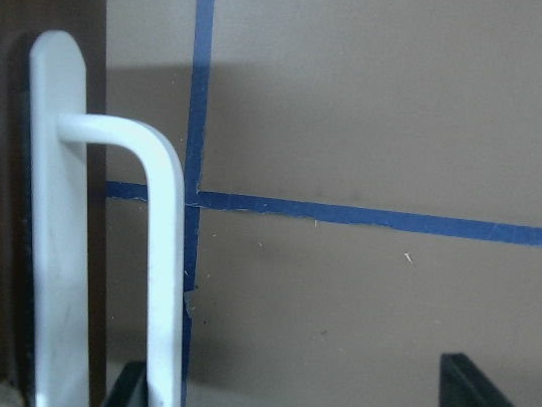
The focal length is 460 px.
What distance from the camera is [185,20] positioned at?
0.257 metres

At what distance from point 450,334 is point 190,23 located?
22.4 cm

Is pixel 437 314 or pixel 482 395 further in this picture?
pixel 437 314

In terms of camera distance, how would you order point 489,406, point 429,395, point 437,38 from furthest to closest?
point 429,395, point 437,38, point 489,406

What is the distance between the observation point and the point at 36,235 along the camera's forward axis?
127mm

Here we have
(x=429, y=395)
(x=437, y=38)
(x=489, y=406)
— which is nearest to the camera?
(x=489, y=406)

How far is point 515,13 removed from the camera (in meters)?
0.234

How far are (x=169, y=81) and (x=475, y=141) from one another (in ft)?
0.557

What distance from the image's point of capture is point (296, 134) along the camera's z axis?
25.6 centimetres

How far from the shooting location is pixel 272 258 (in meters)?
0.265

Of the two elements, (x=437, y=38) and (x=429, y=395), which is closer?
(x=437, y=38)

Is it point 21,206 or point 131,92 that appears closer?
point 21,206

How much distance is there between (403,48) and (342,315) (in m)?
0.148

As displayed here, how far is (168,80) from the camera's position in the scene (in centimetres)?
26.2

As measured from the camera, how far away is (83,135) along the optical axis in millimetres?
127

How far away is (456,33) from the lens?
0.239 meters

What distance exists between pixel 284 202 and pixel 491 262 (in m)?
0.115

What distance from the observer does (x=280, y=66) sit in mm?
253

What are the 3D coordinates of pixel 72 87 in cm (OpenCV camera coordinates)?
(-5.7, -3.3, 13.2)

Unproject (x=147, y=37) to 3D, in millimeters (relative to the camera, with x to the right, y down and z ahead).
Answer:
(-71, -94, 261)

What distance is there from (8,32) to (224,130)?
15.0cm

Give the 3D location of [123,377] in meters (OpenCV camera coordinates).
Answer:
(-0.042, 0.049, 0.132)
